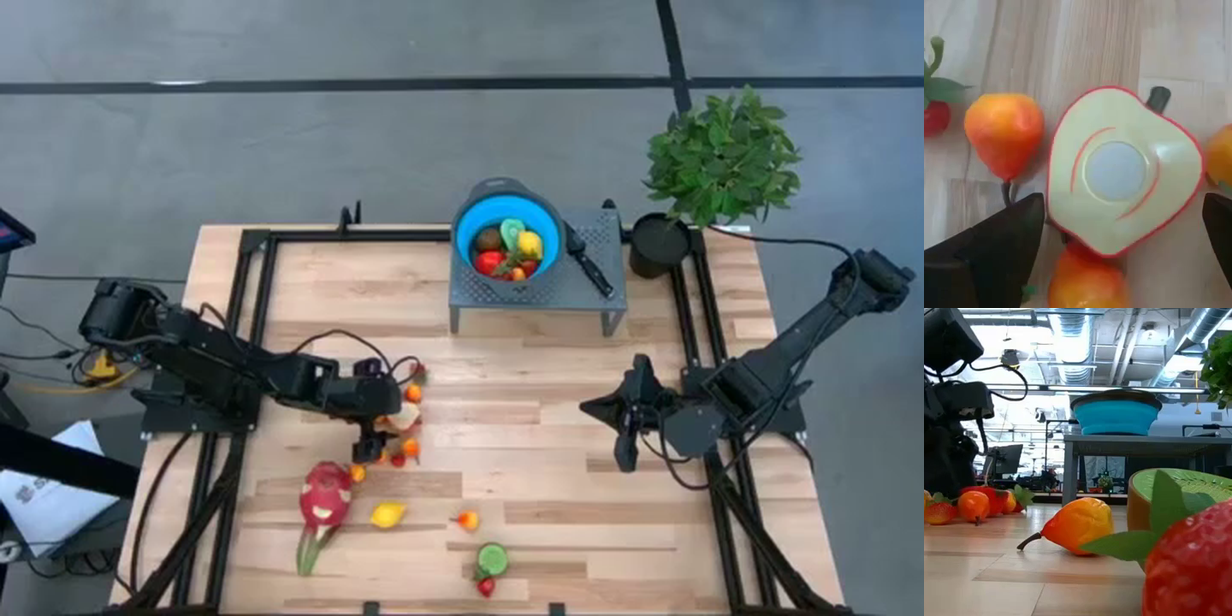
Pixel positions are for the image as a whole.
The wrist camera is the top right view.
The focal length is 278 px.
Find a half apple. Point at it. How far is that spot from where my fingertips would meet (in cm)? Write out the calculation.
Where the fingertips would meet: pixel (1129, 205), depth ≈ 11.0 cm
Half apple: pixel (1121, 167), depth ≈ 9.8 cm
Forward = object depth − fingertip depth = 9.8 − 11.0 = -1.2 cm
Right of the fingertips ≈ -0.4 cm
Down from the fingertips ≈ -1.5 cm
Distance = √(forward² + right² + down²) = √((-1.2)² + (-0.4)² + (-1.5)²) = 2.0 cm
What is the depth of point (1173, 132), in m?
0.101
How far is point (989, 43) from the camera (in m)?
0.143
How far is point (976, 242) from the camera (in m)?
0.065
